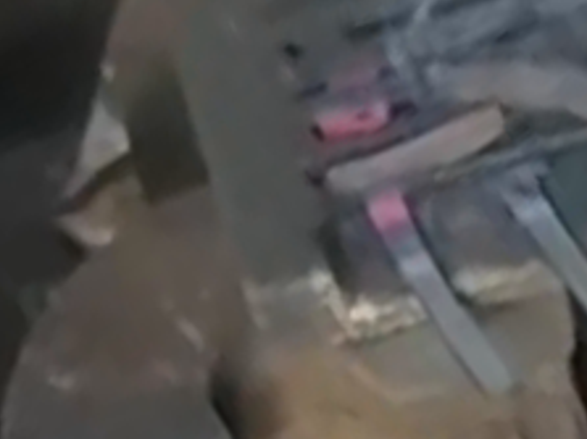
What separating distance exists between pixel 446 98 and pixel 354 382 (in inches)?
3.90

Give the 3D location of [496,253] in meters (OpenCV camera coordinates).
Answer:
(0.064, 0.011, 0.553)

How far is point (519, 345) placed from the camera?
568 millimetres

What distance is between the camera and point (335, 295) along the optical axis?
0.537 m

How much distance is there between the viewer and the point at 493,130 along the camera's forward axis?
561mm

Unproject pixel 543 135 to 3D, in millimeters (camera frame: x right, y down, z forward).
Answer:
(81, -28, 569)

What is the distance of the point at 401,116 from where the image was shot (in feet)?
1.953

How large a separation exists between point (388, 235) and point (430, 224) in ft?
0.046

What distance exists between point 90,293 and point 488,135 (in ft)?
0.482

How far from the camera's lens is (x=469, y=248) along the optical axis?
0.557 m

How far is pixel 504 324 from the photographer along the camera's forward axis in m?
0.567

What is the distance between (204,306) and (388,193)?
71 mm

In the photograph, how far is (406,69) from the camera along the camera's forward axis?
58.7cm

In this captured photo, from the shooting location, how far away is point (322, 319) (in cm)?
54.1

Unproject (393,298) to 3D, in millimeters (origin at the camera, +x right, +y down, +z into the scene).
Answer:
(31, 25, 546)

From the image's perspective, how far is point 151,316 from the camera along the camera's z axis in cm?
58.4
